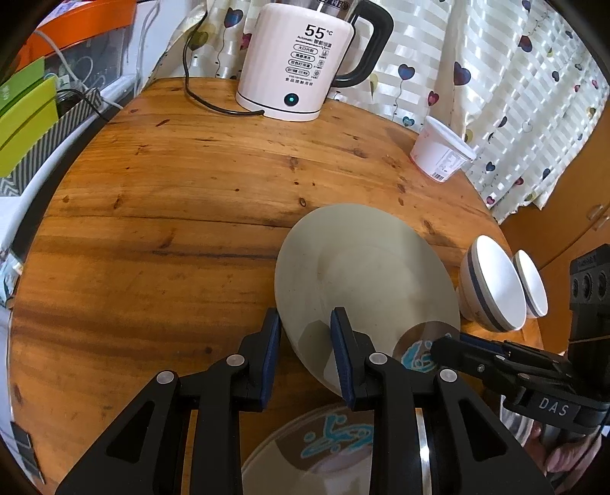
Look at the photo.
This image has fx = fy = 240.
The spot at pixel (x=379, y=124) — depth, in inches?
17.2 inches or so.
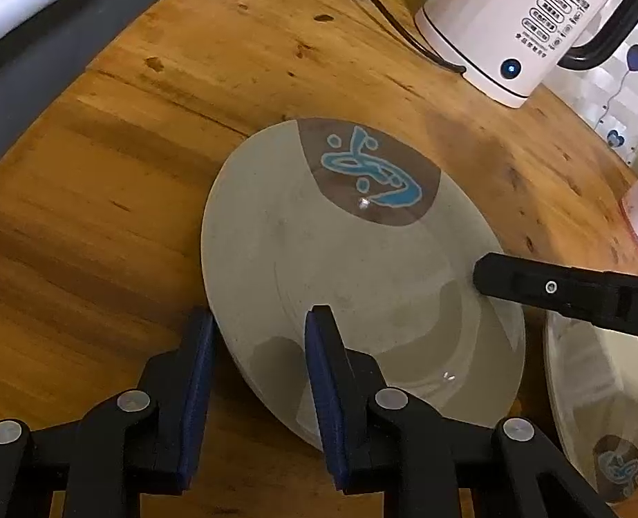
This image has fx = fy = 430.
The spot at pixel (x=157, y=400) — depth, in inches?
3.2 inches or so.
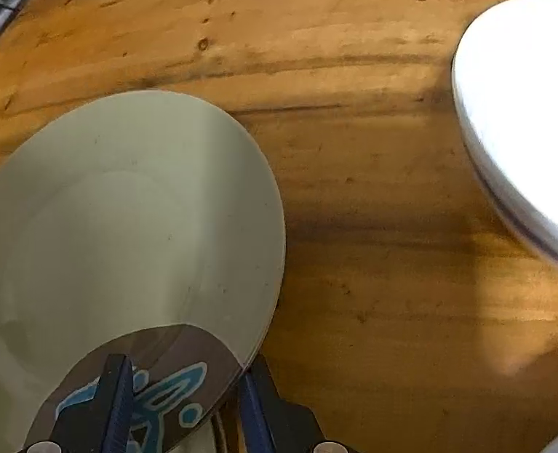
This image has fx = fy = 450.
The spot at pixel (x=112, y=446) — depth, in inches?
3.0 inches or so.
